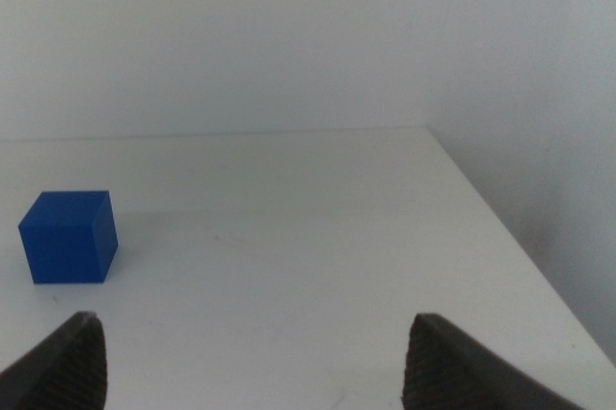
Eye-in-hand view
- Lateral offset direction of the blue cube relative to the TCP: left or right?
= left
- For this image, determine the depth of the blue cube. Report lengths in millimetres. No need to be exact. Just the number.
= 391
